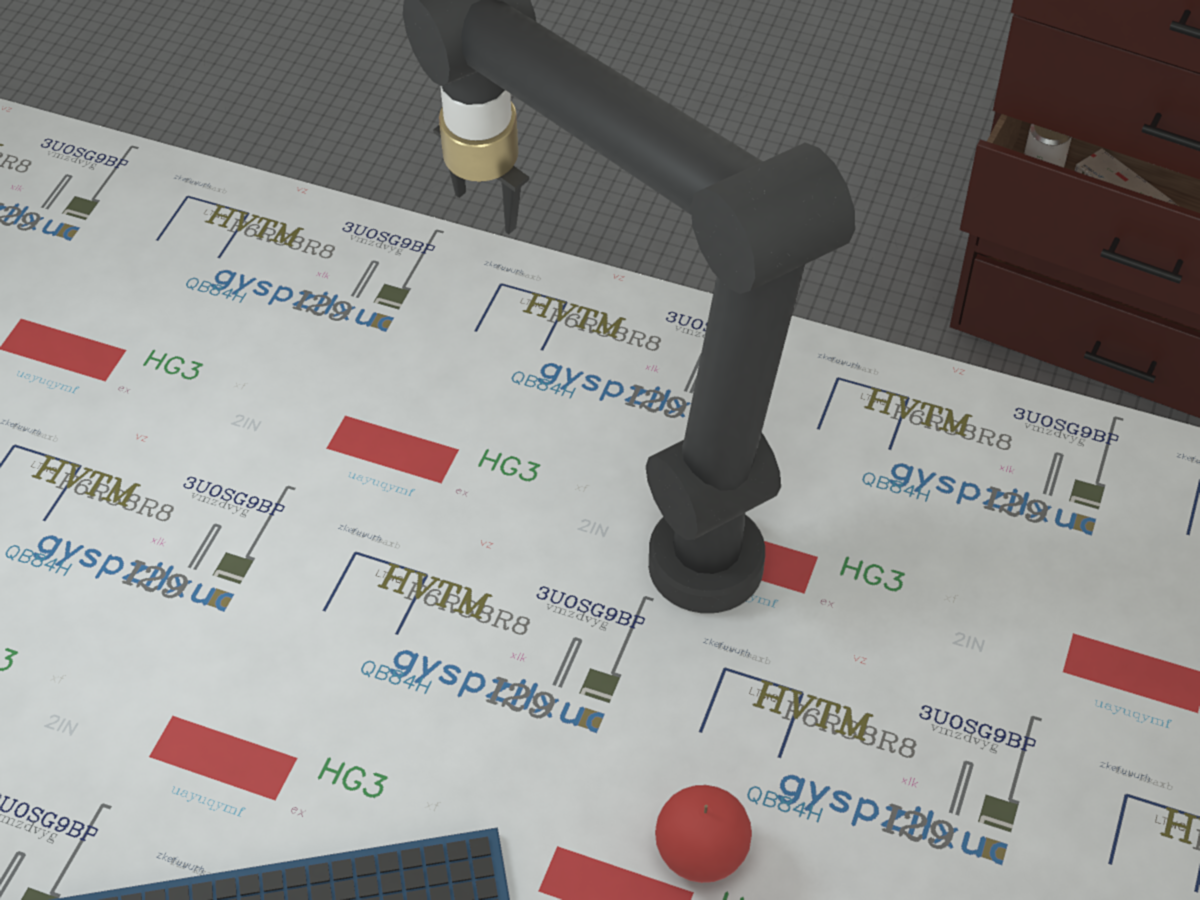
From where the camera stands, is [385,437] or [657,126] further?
[385,437]

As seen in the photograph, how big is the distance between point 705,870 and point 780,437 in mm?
492

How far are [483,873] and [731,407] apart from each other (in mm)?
433

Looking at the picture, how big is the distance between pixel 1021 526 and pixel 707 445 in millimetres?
391

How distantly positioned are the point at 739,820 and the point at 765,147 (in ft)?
5.96

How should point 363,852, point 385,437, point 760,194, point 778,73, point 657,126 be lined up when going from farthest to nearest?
point 778,73
point 385,437
point 363,852
point 657,126
point 760,194

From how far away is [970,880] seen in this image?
1.69 m

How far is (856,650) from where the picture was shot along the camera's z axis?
182.7 centimetres

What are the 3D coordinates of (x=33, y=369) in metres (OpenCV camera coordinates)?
(-0.561, -0.080, 2.024)

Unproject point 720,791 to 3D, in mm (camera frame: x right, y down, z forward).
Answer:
(98, 279, 1666)

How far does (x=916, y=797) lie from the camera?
5.698 feet

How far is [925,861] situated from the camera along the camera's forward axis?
170.0 centimetres

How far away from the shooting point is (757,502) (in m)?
1.76

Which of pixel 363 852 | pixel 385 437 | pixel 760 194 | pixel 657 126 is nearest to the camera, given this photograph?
pixel 760 194

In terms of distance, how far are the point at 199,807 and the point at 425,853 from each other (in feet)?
0.66

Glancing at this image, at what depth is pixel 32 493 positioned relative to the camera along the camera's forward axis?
6.331 ft

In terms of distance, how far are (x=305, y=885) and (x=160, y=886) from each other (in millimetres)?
118

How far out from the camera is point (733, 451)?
168.0 cm

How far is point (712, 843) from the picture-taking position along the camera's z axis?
5.367 feet

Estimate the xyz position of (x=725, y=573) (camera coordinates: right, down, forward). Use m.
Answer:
(0.113, 0.111, 1.835)

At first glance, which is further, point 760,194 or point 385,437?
point 385,437

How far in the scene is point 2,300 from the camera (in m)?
2.08

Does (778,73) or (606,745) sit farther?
(778,73)
